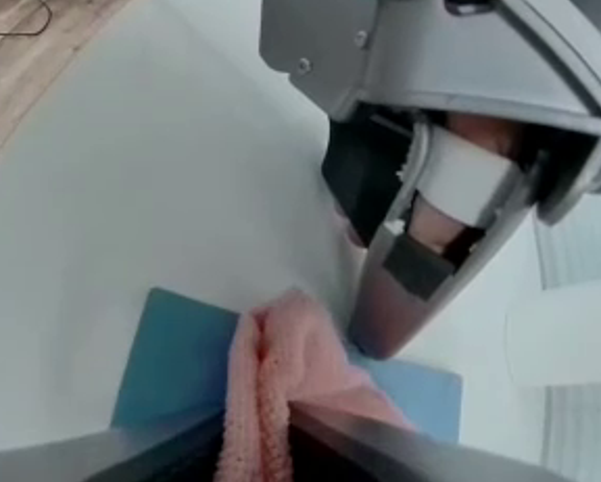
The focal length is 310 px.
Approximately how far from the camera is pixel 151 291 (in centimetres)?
9.9

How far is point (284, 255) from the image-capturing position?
15.1cm

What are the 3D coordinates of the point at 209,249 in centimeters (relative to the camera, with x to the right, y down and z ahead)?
(-3.8, 0.3, 12.7)

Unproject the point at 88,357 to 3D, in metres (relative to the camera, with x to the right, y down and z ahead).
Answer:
(-0.070, 0.039, 0.087)

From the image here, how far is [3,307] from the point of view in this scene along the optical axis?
73 mm

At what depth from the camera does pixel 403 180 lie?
10.1 centimetres

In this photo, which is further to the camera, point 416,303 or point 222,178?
point 222,178

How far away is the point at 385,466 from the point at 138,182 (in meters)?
0.125

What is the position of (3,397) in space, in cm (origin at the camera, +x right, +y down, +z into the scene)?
(-9.1, 4.9, 6.6)

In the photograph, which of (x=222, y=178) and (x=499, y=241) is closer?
(x=499, y=241)

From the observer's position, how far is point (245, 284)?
13.3cm

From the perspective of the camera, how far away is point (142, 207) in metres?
0.113

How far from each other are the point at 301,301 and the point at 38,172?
115mm

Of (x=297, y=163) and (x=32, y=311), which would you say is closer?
(x=32, y=311)

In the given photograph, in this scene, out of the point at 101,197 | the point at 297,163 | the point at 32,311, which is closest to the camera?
the point at 32,311

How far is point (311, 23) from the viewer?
3.76 inches

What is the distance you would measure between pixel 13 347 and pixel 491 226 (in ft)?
0.489

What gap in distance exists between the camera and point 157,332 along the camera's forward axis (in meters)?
0.097

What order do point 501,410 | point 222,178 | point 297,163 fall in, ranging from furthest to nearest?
point 501,410, point 297,163, point 222,178

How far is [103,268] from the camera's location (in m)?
0.098

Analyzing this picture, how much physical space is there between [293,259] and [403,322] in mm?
60

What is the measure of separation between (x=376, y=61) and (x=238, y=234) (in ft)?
0.297

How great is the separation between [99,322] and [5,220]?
0.160 ft
